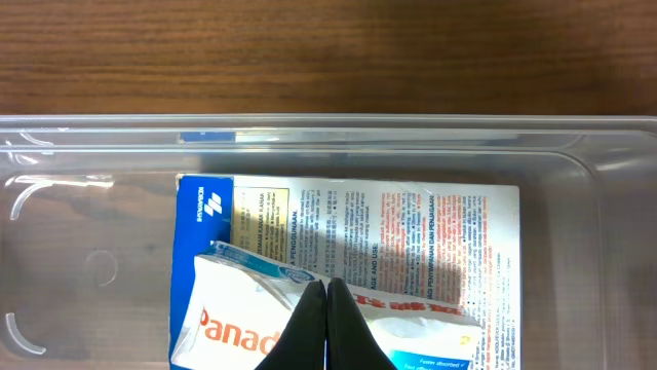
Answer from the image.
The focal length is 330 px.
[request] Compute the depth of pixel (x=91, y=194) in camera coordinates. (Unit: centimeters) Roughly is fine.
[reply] 20
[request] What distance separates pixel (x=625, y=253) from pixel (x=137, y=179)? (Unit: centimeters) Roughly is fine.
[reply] 29
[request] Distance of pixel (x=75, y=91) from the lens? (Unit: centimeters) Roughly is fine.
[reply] 20
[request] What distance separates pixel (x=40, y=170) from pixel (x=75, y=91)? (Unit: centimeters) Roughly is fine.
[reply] 5
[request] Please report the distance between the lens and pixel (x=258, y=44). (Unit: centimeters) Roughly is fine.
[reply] 20
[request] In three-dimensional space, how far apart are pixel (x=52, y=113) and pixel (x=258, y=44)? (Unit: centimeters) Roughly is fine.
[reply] 13
